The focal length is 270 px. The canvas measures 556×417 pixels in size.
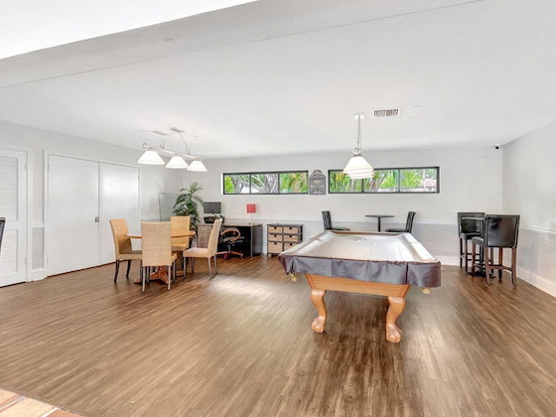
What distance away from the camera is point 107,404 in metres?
1.81

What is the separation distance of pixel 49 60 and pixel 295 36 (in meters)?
1.53

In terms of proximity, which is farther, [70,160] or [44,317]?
[70,160]

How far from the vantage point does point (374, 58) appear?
2.22m

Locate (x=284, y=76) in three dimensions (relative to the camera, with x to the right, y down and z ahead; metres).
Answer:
(0.07, -1.26, 2.60)

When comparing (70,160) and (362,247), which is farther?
(70,160)

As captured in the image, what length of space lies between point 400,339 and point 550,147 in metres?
3.79

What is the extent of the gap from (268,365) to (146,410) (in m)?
0.86

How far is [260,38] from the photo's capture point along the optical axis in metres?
1.40

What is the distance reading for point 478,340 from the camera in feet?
8.17

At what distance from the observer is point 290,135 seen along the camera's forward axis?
16.1ft

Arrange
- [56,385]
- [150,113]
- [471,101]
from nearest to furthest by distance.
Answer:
1. [56,385]
2. [471,101]
3. [150,113]

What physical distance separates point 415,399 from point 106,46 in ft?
9.17

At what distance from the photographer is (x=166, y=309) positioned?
3.41 meters

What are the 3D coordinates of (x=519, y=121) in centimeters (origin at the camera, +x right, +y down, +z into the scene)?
(353, -127, 379)

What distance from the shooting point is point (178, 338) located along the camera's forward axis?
8.80 ft

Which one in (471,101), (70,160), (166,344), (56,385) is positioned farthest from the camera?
(70,160)

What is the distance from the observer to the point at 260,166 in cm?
739

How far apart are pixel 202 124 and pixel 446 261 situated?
5.61 metres

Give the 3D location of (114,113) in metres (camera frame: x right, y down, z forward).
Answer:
(-2.22, -1.30, 3.85)

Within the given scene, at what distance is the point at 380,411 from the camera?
1.66 m

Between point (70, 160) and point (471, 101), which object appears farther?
point (70, 160)

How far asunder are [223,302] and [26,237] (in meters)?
3.61
